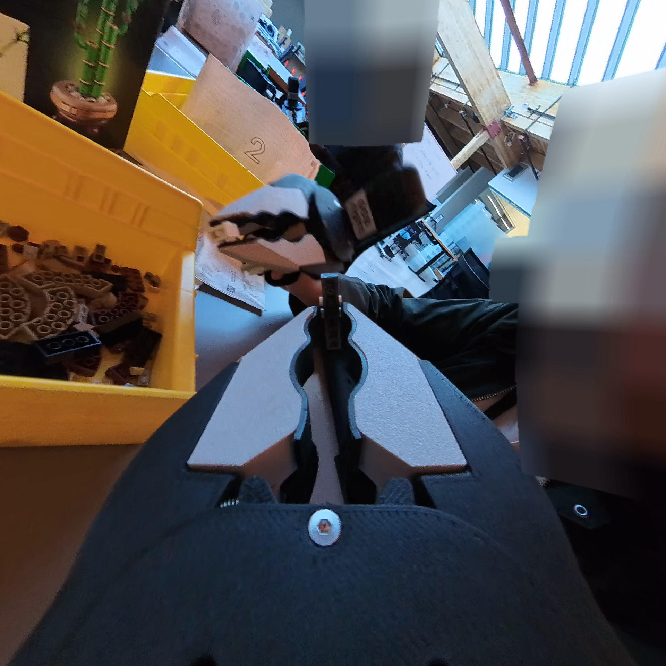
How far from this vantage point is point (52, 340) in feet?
0.63

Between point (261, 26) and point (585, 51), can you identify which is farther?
point (585, 51)

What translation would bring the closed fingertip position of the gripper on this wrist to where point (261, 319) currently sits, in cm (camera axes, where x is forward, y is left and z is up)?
(24.1, 10.0, 0.4)

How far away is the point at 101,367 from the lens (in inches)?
8.64

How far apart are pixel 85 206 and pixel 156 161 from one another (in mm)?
217

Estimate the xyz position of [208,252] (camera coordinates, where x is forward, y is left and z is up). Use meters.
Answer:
(0.375, 0.167, 0.108)

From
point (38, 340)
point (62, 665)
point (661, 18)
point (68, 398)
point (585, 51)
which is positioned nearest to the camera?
point (62, 665)

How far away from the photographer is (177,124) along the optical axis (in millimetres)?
376

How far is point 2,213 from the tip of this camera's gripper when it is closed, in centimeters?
28.9

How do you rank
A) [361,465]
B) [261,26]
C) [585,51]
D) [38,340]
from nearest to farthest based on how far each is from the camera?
[361,465], [38,340], [261,26], [585,51]

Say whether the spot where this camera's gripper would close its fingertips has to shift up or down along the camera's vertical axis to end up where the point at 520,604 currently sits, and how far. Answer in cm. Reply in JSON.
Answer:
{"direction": "down", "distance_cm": 5.5}

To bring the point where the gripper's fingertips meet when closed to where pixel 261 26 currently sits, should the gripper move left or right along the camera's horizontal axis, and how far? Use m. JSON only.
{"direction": "left", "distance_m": 0.804}

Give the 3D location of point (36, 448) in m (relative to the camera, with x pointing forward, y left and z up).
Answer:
(0.172, 0.183, -0.071)

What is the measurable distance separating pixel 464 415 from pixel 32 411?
18.5 centimetres

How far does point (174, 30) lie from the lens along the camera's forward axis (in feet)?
2.64

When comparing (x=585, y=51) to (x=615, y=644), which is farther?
(x=585, y=51)

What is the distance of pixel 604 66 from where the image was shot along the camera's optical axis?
166.08 inches

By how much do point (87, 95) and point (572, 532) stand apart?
660 millimetres

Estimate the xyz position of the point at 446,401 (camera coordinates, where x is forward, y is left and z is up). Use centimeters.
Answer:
(8.0, -3.2, -2.0)

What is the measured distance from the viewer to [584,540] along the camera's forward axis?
0.886ft

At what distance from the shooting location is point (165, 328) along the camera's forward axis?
25.2 cm

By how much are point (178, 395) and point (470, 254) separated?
2115 mm

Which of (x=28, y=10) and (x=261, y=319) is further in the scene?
(x=261, y=319)

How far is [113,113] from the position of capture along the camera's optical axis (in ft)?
1.05

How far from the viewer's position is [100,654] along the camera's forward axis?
0.124 feet

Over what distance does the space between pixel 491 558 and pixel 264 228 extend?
0.24 m
